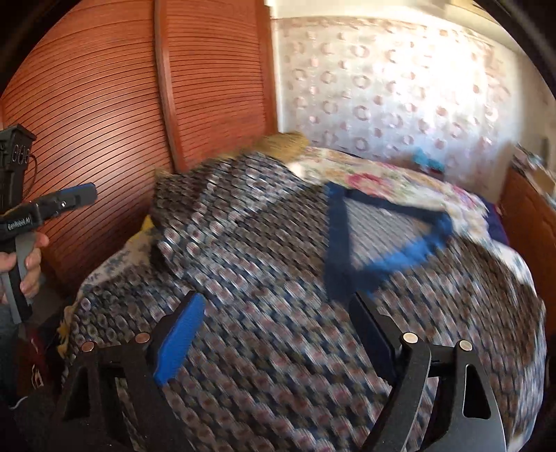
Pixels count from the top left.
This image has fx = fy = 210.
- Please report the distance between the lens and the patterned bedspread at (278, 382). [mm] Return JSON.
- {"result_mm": 178}
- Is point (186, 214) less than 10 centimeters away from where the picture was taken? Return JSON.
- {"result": false}
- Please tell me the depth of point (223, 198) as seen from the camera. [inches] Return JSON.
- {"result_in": 13.4}
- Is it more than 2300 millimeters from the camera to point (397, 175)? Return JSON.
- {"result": false}
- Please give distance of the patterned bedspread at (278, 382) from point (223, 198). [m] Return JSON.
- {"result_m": 0.276}
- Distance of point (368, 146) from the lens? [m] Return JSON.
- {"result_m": 1.840}
